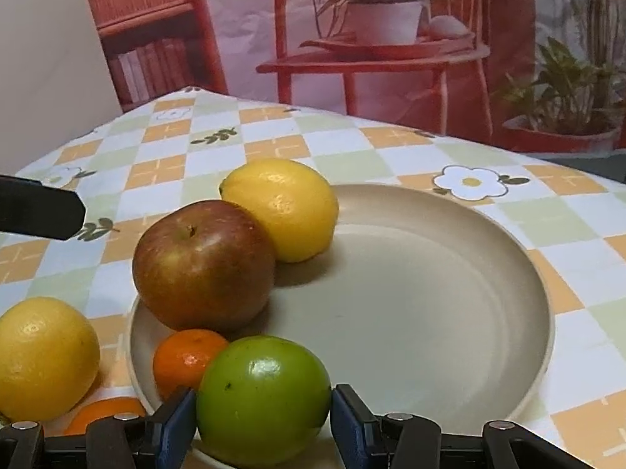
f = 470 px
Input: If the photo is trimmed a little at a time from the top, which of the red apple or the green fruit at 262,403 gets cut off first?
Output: the red apple
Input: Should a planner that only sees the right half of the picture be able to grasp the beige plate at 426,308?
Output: yes
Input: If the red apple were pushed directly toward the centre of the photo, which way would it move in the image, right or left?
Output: right
